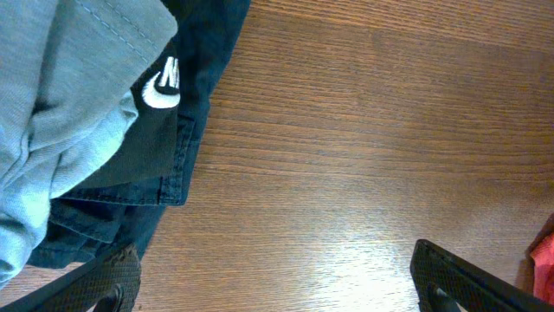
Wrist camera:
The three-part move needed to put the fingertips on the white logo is 5.5 cm left, 3.8 cm up and 5.7 cm forward.
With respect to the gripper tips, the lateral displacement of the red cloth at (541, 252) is 24.6 cm right.
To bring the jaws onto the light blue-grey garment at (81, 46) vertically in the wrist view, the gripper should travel 6.5 cm up.
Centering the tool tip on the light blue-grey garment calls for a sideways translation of 6.1 cm left.
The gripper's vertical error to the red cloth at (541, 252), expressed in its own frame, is 12.2 cm down.
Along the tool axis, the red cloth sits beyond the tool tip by 12.3 cm.
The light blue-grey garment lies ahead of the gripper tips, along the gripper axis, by 2.4 cm.
